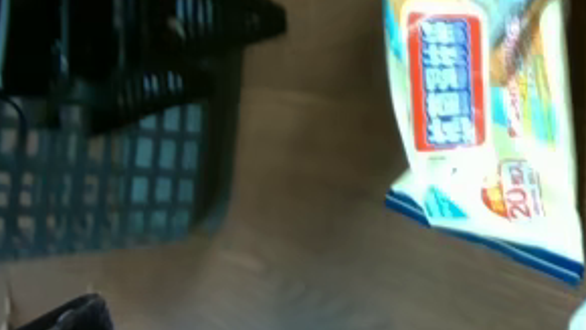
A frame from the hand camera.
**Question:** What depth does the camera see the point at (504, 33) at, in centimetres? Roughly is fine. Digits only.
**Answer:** 33

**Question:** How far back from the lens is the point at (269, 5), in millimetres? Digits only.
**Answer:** 340

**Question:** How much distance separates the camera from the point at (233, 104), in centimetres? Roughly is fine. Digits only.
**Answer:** 71

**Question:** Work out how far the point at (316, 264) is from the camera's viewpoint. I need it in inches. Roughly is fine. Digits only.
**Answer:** 22

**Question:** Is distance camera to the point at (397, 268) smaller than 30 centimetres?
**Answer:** no

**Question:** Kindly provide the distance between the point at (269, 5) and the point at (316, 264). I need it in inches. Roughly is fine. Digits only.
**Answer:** 11

